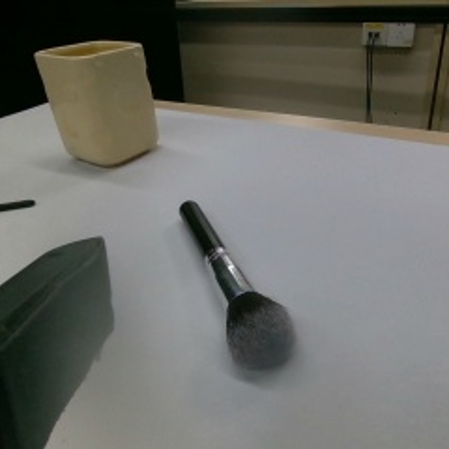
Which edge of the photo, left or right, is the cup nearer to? Left.
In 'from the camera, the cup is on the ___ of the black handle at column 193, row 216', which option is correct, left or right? Left.
